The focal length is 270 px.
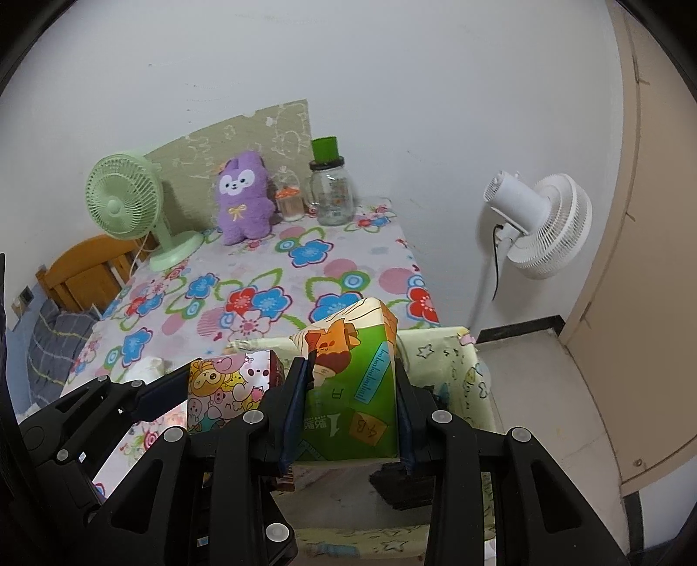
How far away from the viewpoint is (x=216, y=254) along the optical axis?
55.2 centimetres

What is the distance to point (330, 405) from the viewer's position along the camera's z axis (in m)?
0.094

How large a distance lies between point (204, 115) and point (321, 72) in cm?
30.0

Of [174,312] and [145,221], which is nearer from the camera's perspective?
[174,312]

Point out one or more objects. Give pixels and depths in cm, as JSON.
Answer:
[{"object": "green pack", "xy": [351, 391], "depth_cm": 9.5}]

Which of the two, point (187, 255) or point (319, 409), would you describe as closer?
point (319, 409)

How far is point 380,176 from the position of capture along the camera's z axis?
622 millimetres

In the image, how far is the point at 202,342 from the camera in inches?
13.79

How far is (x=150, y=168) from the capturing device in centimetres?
39.1

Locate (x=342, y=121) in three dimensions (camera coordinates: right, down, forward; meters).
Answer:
(-0.010, -0.414, 0.529)

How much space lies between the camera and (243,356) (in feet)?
0.409

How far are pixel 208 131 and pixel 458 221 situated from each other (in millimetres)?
721

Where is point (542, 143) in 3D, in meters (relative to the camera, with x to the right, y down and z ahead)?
(0.561, -0.445, 0.516)

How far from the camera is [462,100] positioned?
47.7 centimetres

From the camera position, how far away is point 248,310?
39.1cm

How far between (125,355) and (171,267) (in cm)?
27.2

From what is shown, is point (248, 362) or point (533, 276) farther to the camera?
point (533, 276)

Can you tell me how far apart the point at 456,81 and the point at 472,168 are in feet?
0.794
